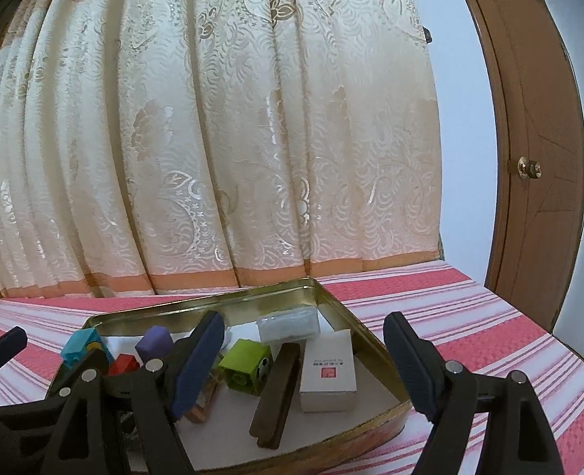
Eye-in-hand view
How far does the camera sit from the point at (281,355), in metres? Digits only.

0.19

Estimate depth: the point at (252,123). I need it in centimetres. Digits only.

32

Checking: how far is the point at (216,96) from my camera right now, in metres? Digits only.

0.32

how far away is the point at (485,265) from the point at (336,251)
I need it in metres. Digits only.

0.46

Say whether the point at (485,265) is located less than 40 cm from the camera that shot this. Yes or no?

no

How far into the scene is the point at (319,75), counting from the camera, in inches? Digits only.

11

